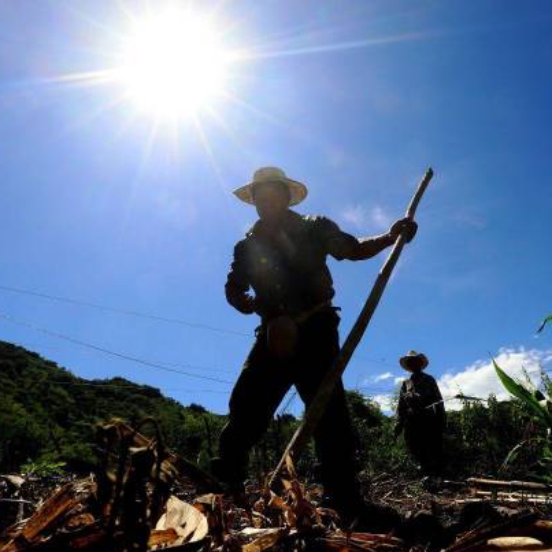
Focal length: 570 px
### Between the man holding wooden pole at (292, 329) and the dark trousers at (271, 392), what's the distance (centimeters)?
They're about 36.0 centimeters apart.

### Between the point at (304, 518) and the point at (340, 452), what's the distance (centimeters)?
They're about 138.9 centimeters apart.

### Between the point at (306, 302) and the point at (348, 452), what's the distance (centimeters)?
They're about 85.5 centimeters apart.

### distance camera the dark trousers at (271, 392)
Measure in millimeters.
2973 millimeters or so.

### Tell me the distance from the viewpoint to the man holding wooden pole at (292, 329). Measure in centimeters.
Estimated at 288.7 centimeters.

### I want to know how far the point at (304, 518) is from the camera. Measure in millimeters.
1286 millimeters or so.

